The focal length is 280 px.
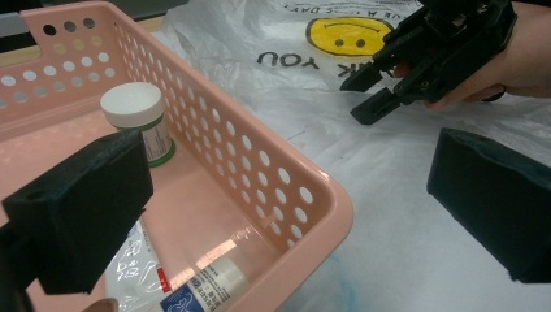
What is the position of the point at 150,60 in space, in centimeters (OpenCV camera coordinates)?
(-9.5, -7.3, 21.5)

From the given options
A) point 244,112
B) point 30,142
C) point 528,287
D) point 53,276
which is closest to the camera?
point 53,276

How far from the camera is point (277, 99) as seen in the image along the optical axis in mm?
295

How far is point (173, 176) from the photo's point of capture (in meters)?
0.22

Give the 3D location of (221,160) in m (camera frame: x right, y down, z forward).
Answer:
(-0.036, 0.003, 0.189)

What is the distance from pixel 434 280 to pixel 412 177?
83 millimetres

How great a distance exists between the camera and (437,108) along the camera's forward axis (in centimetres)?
24.4

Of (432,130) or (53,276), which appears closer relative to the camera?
(53,276)

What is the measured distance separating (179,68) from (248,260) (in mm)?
129

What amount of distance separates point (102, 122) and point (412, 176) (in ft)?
0.91

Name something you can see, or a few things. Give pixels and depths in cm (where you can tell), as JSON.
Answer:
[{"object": "blue label", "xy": [204, 286], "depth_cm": 13.5}, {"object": "white-capped bottle", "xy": [138, 120], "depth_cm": 19.0}, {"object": "crumpled clear plastic bag", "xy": [286, 33]}, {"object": "pink perforated basket", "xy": [260, 161], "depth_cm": 15.0}]

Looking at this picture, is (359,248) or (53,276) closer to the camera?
(53,276)

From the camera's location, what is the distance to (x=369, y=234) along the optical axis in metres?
0.19

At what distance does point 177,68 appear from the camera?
182 millimetres

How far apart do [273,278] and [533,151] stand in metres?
0.29

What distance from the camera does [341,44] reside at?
377mm

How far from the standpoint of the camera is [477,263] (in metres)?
0.18

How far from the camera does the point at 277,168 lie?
14.0 centimetres
